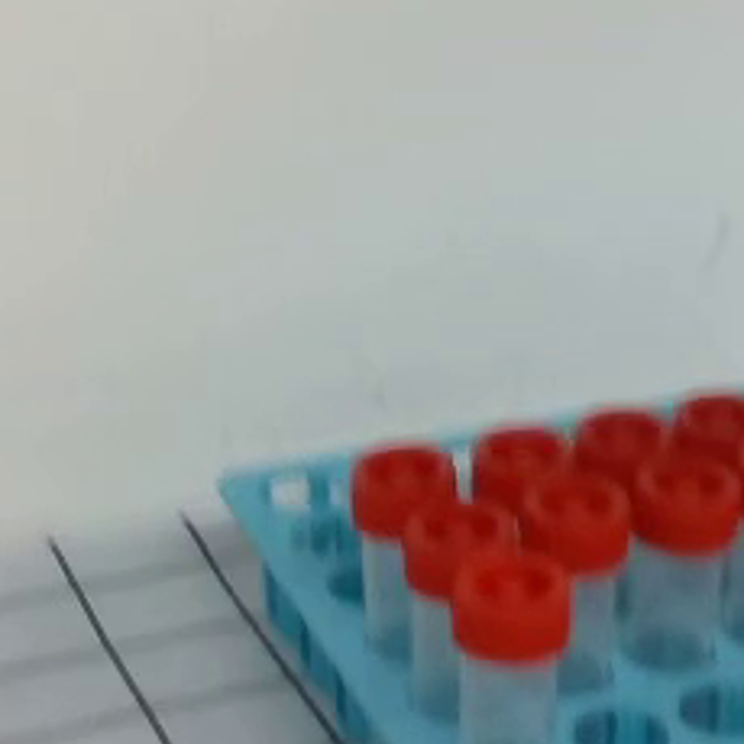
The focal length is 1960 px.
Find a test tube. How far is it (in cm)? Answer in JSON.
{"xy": [396, 483], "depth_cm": 51.8}
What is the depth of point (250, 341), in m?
0.698
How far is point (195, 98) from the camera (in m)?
0.649
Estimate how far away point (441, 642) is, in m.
0.502
